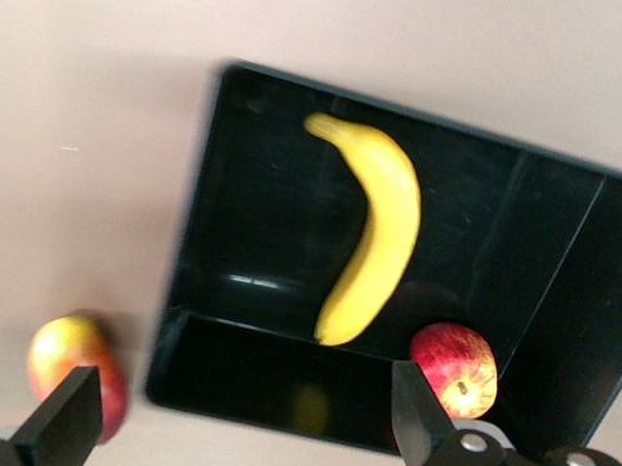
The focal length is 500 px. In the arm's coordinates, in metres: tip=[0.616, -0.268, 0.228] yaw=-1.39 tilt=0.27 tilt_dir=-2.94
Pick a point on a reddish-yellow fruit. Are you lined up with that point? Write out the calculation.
Reddish-yellow fruit: at (454, 358)
Going straight down, the gripper lands at: (264, 163)
Error right in the picture ~ 0.145 m
Error up in the picture ~ -0.147 m
Picture right, in the arm's axes = (cos(yaw), sin(yaw)) = (cos(-1.39), sin(-1.39)) = (0.180, -0.984)
Picture up, in the arm's axes = (-sin(yaw), cos(yaw)) = (0.984, 0.180)
Move = error right * picture right + error up * picture up = 0.145 * (0.180, -0.984) + (-0.147) * (0.984, 0.180) = (-0.119, -0.169) m
Target = tip + move = (0.616, -0.268) + (-0.119, -0.169) = (0.497, -0.437) m
Distance to move = sqrt((-0.119)**2 + (-0.169)**2) = 0.207 m
Lined up (within 0.02 m)? 0.207 >= 0.02, so no
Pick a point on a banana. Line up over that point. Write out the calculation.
Banana: at (377, 162)
Going straight down, the gripper lands at: (264, 163)
Error right in the picture ~ 0.080 m
Error up in the picture ~ 0.011 m
Picture right, in the arm's axes = (cos(yaw), sin(yaw)) = (cos(-1.39), sin(-1.39)) = (0.180, -0.984)
Picture up, in the arm's axes = (-sin(yaw), cos(yaw)) = (0.984, 0.180)
Move = error right * picture right + error up * picture up = 0.080 * (0.180, -0.984) + 0.011 * (0.984, 0.180) = (0.025, -0.077) m
Target = tip + move = (0.616, -0.268) + (0.025, -0.077) = (0.641, -0.345) m
Distance to move = sqrt(0.025**2 + (-0.077)**2) = 0.081 m
Lined up already (within 0.02 m)? 0.081 >= 0.02, so no
